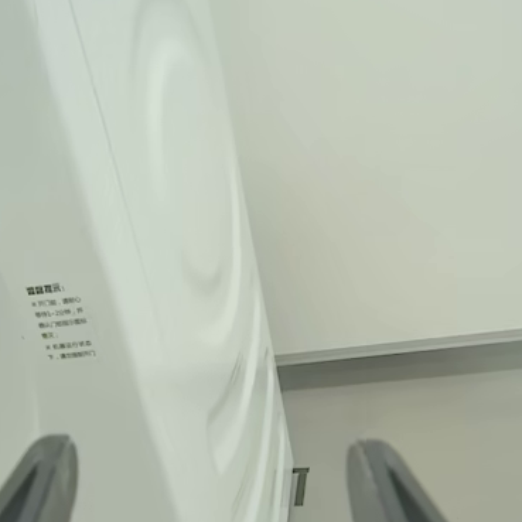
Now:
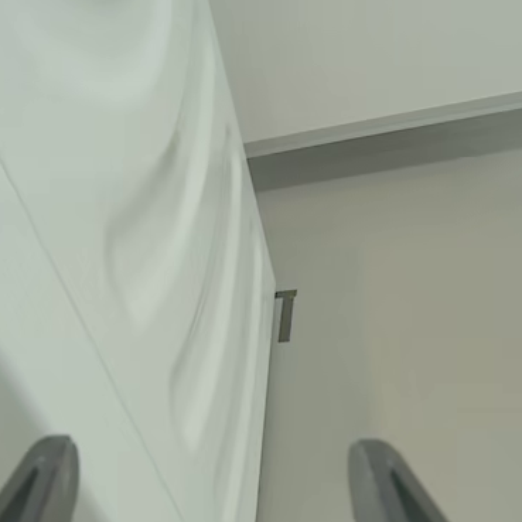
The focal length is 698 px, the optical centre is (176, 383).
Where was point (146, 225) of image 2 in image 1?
[225, 414]
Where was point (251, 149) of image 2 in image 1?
[279, 360]
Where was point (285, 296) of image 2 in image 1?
[300, 472]
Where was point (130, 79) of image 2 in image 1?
[221, 328]
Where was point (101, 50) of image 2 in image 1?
[210, 314]
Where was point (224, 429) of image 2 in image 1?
out of view
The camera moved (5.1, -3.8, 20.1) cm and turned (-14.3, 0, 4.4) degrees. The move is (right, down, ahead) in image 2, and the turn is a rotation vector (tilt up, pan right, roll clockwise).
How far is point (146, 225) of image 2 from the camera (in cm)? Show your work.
Same point in image 1: (225, 414)
Lens distortion: small
With the camera's turn undone = (225, 414) rotated by (14.3, 0, -4.4) degrees = (221, 234)
Parallax in x = 221 - 146 = 75 px
Pixels from centre = 221 - 176 = 45 px
Depth = (focal length * move right - pixels from centre * move ahead) / parallax = (698 * 5.1 - 45 * 20.1) / 75 = (3559.8 - 904.5) / 75 = 2655.3 / 75 = 35.4 cm
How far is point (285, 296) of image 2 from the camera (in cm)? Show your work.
Same point in image 1: (300, 472)
Lens distortion: small
With the camera's turn undone = (300, 472) rotated by (14.3, 0, -4.4) degrees = (300, 287)
Parallax in x = 300 - 285 = 15 px
Pixels from centre = 300 - 176 = 124 px
Depth = (focal length * move right - pixels from centre * move ahead) / parallax = (698 * 5.1 - 124 * 20.1) / 15 = (3559.8 - 2492.4) / 15 = 1067.4 / 15 = 71.2 cm
